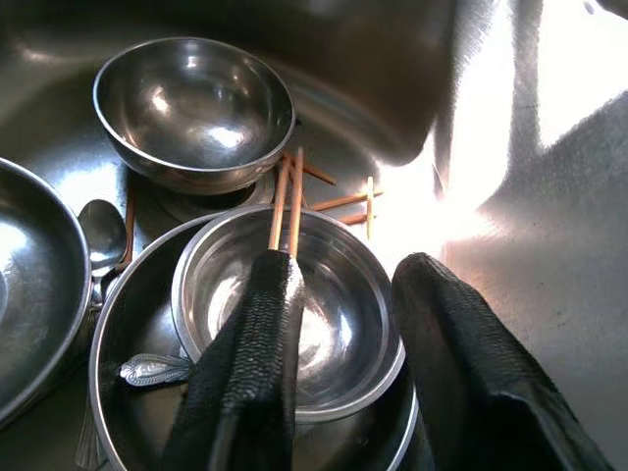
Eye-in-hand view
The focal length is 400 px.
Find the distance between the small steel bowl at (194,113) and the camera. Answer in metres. The camera is 0.337m from the small steel bowl at (194,113).
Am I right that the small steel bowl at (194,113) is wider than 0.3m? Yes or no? no
